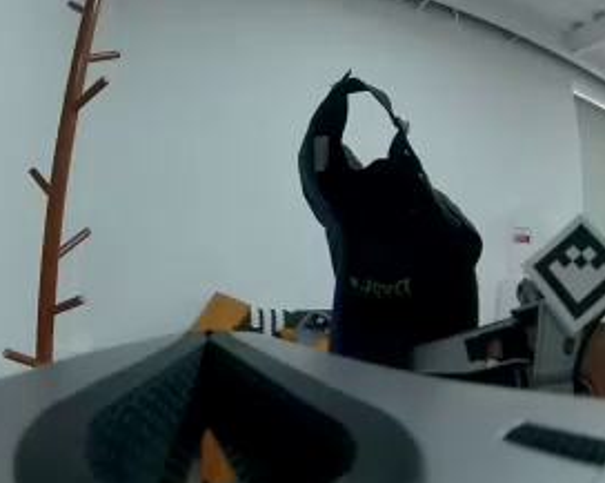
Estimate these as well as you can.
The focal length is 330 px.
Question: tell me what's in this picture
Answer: a dark bag-like item with a looped strap stands in front of a pale wall, with a wooden peg stand on the left, a black and white patterned marker on the right and part of a gripper in the foreground.

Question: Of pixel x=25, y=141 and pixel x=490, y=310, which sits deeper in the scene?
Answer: pixel x=490, y=310

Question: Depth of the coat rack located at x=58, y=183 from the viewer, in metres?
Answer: ~0.5 meters

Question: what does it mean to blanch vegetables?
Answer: boil briefly, then chill in ice water

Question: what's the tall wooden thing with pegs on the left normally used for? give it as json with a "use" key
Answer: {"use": "hanging coats, hats and bags"}

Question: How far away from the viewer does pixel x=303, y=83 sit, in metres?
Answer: ~1.7 meters

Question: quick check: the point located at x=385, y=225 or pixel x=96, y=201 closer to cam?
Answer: the point located at x=385, y=225

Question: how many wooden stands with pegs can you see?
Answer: just one

